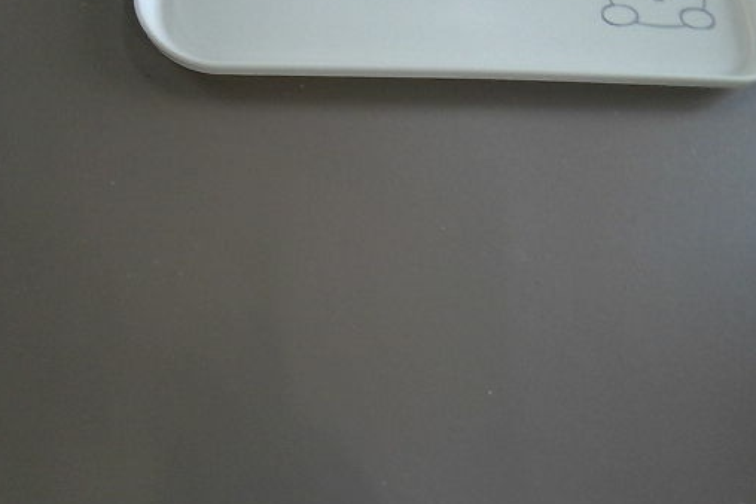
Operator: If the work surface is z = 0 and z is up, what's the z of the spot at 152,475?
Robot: 0.0 cm
